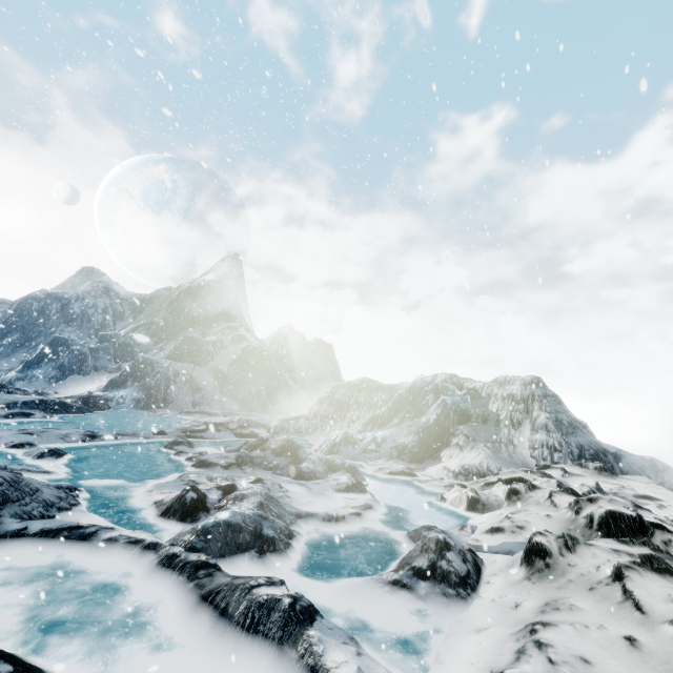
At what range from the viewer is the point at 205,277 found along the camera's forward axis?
7300cm

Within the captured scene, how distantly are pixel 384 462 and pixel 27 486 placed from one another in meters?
12.9

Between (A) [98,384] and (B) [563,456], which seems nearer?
(B) [563,456]

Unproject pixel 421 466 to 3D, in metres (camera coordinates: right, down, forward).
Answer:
(4.14, 6.36, 16.47)

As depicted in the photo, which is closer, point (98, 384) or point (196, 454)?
point (196, 454)

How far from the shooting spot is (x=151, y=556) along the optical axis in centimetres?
529

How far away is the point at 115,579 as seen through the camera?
193 inches

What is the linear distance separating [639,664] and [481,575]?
2869 millimetres

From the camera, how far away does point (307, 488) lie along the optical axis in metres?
10.3

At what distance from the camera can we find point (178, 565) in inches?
195

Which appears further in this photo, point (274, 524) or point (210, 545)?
point (274, 524)

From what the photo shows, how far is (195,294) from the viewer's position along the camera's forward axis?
66250mm

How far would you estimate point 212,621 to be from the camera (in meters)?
3.96

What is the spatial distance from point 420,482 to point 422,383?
36.7ft

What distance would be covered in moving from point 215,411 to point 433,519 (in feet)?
98.9

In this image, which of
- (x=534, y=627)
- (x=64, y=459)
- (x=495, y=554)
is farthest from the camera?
(x=64, y=459)

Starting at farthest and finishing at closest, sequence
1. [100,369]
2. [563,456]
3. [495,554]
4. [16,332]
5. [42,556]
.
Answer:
[16,332] > [100,369] > [563,456] > [495,554] > [42,556]

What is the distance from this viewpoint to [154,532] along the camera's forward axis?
6.62 m

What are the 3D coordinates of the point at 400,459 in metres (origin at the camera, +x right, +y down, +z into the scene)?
(3.28, 6.31, 17.33)

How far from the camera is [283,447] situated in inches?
509

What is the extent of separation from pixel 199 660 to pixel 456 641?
298 centimetres

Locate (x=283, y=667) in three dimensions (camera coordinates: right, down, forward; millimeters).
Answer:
(-546, 3400, 3459)

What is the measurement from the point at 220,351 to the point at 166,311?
18.2 metres
